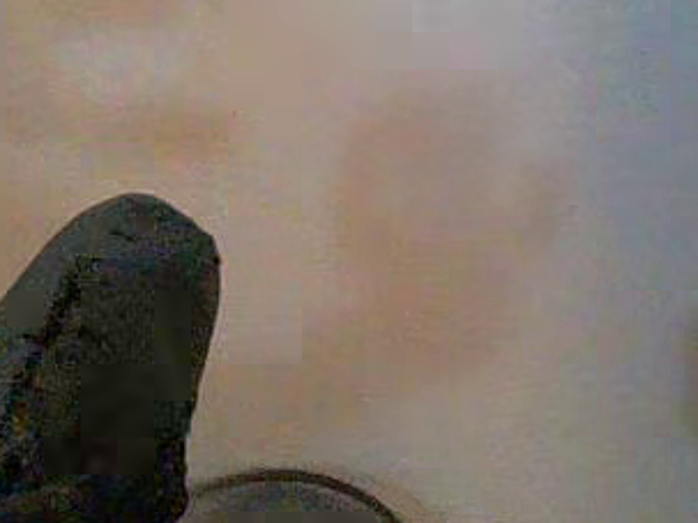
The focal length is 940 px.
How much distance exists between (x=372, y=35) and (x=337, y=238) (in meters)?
0.127

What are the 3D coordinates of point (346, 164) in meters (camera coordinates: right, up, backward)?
(0.000, 0.048, -0.464)

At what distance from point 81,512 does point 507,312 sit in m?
0.471

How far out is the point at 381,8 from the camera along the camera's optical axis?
399mm

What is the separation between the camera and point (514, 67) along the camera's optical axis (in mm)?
414

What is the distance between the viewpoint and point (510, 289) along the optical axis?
51.7 centimetres

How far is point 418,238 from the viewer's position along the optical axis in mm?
496

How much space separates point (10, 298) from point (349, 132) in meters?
0.376

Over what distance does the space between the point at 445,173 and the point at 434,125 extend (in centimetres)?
3.1

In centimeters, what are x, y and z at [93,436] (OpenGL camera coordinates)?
(-1.9, -1.3, -7.5)

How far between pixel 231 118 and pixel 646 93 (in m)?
0.195

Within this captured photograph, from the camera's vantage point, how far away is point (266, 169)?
0.469 meters

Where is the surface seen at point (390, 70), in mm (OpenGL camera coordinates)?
(19, 88, -421)

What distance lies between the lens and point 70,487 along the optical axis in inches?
2.80

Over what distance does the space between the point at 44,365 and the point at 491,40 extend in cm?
36.0

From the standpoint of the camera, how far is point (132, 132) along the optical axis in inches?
17.87

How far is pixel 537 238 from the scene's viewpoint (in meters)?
0.489

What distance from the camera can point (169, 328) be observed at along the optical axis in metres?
0.089
